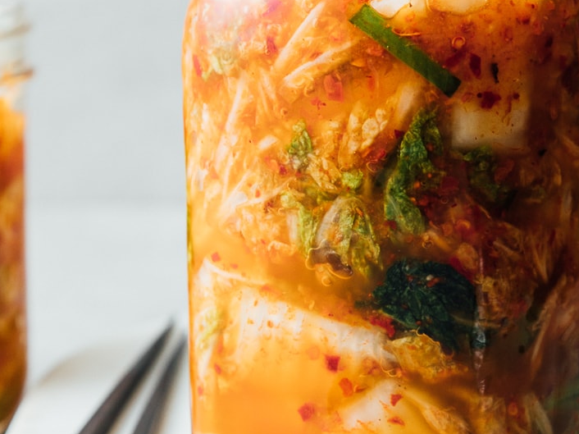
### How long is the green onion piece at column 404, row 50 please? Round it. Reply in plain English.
3 centimeters, roughly.

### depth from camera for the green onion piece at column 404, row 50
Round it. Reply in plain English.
The camera is 53 centimeters from the green onion piece at column 404, row 50.

